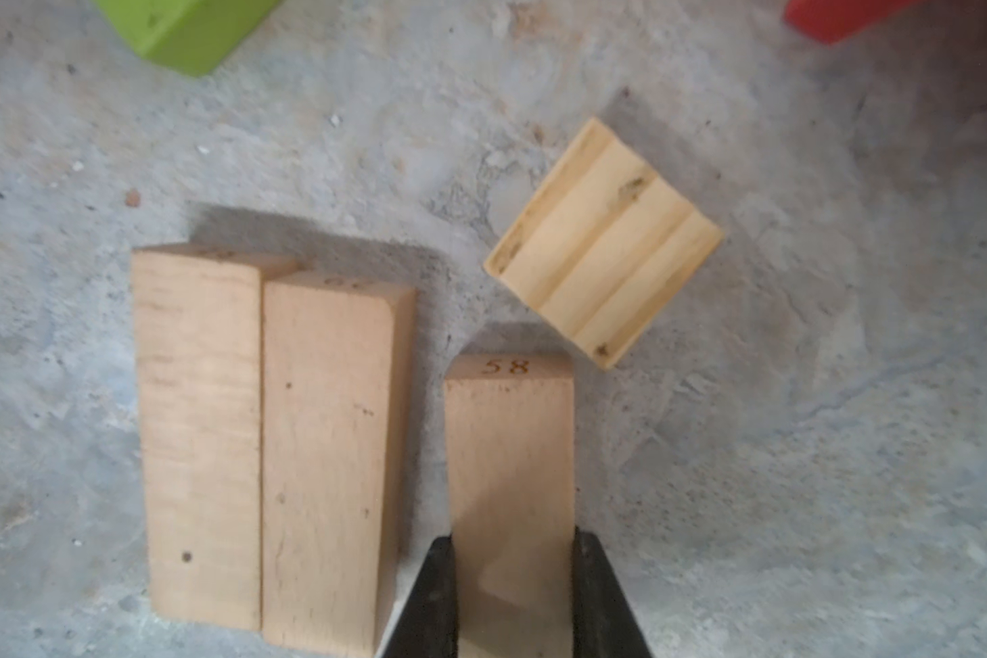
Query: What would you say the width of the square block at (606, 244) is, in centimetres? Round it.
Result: 3
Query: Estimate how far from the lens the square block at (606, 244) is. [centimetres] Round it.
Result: 8
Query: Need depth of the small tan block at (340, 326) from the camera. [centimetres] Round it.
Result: 8
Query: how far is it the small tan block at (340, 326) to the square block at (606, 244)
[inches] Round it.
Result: 2
